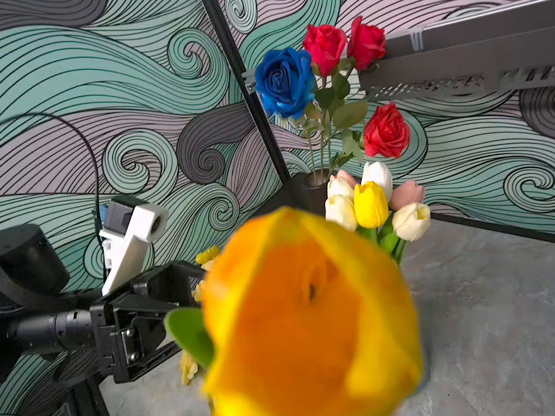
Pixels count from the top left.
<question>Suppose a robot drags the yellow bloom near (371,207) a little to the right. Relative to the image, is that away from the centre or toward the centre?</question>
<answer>away from the centre</answer>
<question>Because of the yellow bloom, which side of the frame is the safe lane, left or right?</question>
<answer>left</answer>
